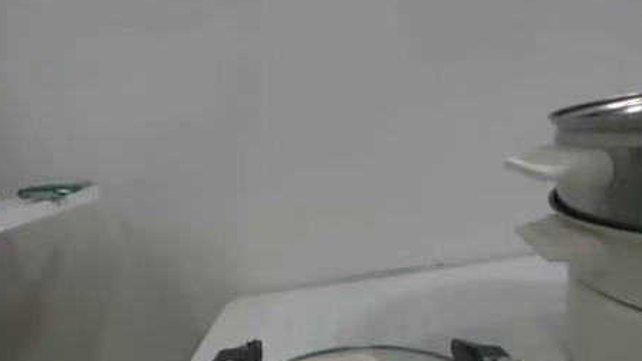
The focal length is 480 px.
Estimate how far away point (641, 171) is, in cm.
28.5
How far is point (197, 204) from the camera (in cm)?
71.6
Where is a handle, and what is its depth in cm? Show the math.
Pixel: (576, 167)
Edges: (504, 160), (611, 172)
Size in pixels = sqrt((611 - 504)^2 + (172 - 160)^2) = 108 px
True size: about 7.7 cm
Distance = focal length * true size / size in pixels = 480 * 7.7 / 108 = 34.2 cm
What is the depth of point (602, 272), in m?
0.328
